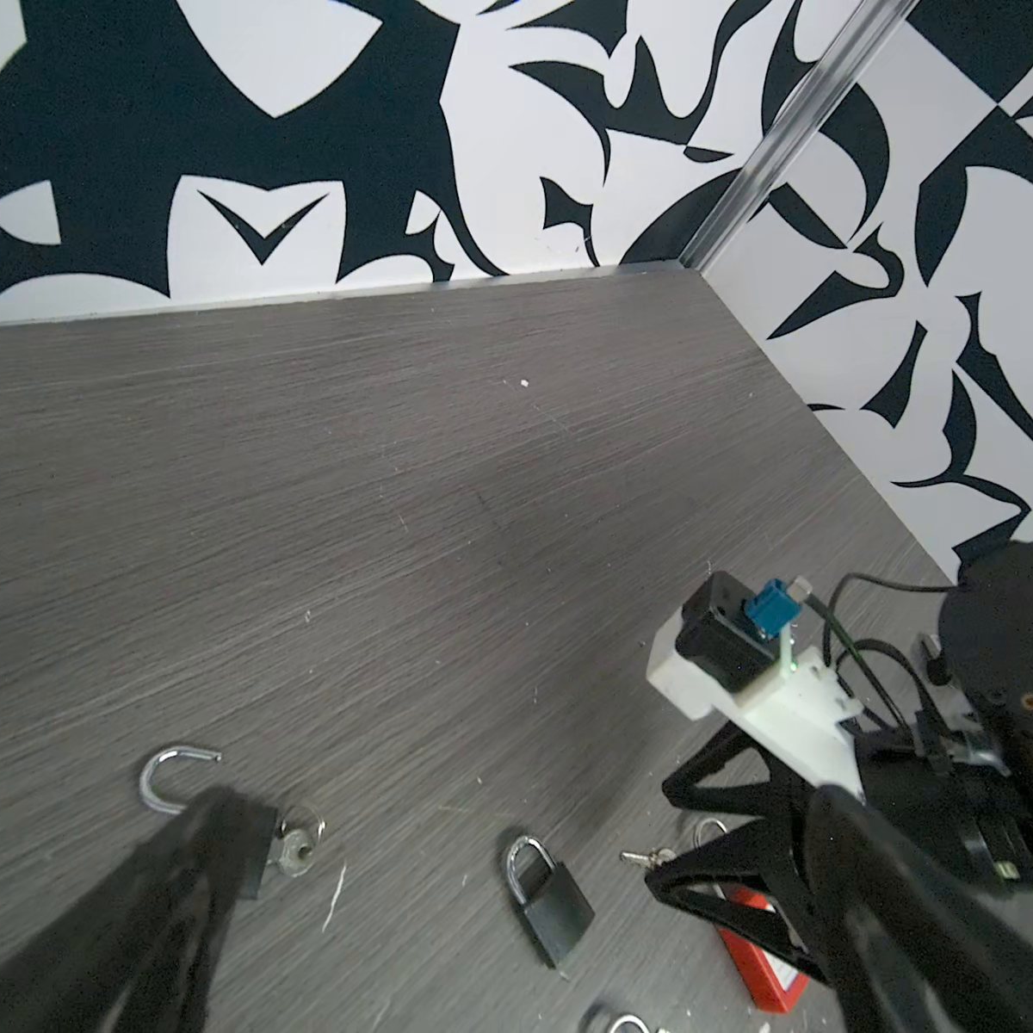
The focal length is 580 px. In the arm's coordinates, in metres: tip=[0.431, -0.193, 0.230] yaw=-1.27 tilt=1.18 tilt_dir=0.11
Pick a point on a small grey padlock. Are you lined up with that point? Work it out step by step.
Small grey padlock: pixel (557, 912)
Spot straight below the gripper: (307, 928)
Error right in the picture ~ 0.119 m
Error up in the picture ~ 0.008 m
Picture right, in the arm's axes = (cos(yaw), sin(yaw)) = (cos(-1.27), sin(-1.27)) = (0.296, -0.955)
Picture up, in the arm's axes = (-sin(yaw), cos(yaw)) = (0.955, 0.296)
Move = error right * picture right + error up * picture up = 0.119 * (0.296, -0.955) + 0.008 * (0.955, 0.296) = (0.043, -0.111) m
New position = tip + move = (0.431, -0.193) + (0.043, -0.111) = (0.474, -0.304) m
Distance to move = sqrt(0.043**2 + (-0.111)**2) = 0.119 m
Lined up (within 0.02 m)? 0.119 >= 0.02, so no
